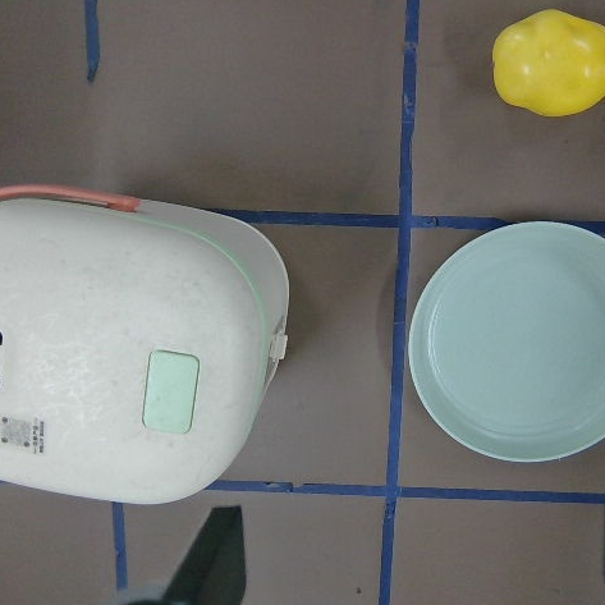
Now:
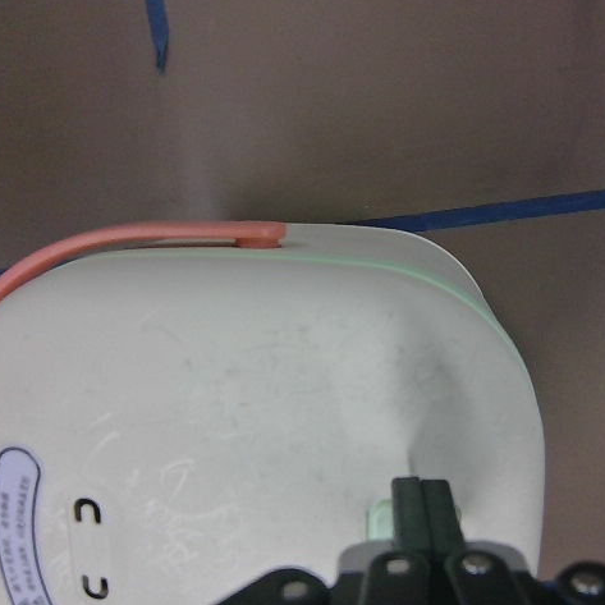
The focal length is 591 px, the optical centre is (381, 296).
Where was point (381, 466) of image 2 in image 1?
[159, 330]
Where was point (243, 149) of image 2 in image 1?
[142, 146]
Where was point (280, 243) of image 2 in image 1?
[135, 210]
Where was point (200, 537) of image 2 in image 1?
[56, 358]
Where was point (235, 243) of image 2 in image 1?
[107, 205]
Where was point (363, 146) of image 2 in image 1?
[226, 159]
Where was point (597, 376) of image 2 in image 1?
[366, 340]
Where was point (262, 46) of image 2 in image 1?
[165, 80]
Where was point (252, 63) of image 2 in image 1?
[156, 89]
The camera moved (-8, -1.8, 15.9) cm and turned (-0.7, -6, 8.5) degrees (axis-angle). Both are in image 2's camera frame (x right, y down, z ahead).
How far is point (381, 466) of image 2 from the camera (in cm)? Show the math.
Same point in image 1: (159, 330)
Lens distortion: small
Corrected for the turn = (159, 330) rotated by (0.7, 6, -8.5) degrees = (234, 349)
Disparity in x = 234 - 381 = -147 px
Pixels from centre = 234 - 381 = -147 px
Depth = (focal length · move right - pixels from centre · move ahead) / disparity = (591 · (-8) - (-147) · 15.9) / (-147) = (-4728 - (-2337.3)) / (-147) = -2390.7 / (-147) = 16.3 cm
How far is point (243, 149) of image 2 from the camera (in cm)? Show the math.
Same point in image 1: (142, 146)
Lens distortion: small
Corrected for the turn = (142, 146) rotated by (0.7, 6, -8.5) degrees = (192, 175)
Disparity in x = 192 - 243 = -51 px
Pixels from centre = 192 - 381 = -189 px
Depth = (focal length · move right - pixels from centre · move ahead) / disparity = (591 · (-8) - (-189) · 15.9) / (-51) = (-4728 - (-3005.1)) / (-51) = -1722.9 / (-51) = 33.8 cm
